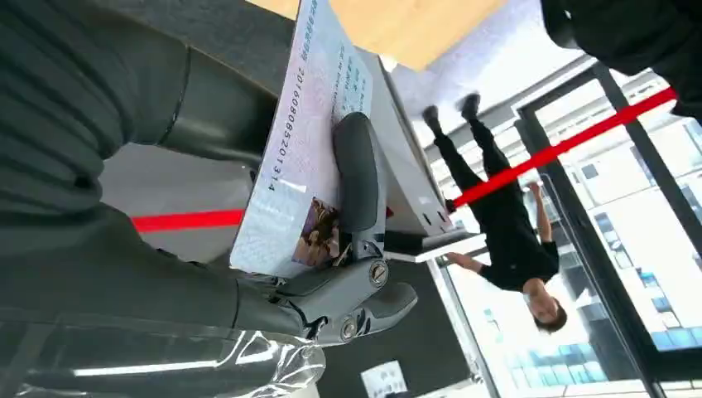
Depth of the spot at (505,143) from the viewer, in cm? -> about 362.2 centimetres
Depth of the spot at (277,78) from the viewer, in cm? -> about 181.6 centimetres
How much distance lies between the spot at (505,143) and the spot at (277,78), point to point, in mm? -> about 2647 millimetres
